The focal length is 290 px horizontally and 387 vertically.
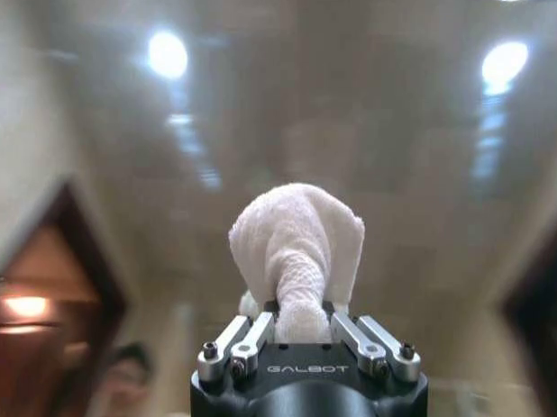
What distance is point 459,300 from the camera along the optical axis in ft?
5.513

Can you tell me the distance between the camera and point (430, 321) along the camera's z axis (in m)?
1.802

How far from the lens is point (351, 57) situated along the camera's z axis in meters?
1.034

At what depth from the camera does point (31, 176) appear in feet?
3.290

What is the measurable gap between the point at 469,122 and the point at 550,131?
1.063ft

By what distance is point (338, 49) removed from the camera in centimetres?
102.3

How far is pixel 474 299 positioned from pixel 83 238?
6.580 ft

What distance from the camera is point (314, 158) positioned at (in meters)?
1.257

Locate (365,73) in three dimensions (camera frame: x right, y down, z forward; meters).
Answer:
(0.318, -0.369, 1.056)

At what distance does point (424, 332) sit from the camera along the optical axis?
1866mm

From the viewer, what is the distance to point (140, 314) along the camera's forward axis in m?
1.628

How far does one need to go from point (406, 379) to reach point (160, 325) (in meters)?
1.701

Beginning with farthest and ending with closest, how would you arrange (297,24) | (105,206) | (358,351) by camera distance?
1. (105,206)
2. (297,24)
3. (358,351)

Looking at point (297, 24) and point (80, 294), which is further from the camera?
point (80, 294)

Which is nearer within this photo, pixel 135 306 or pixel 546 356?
pixel 546 356

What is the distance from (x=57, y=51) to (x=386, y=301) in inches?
71.33

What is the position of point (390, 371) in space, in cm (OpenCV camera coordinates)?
(4.8, 5.2, 12.1)
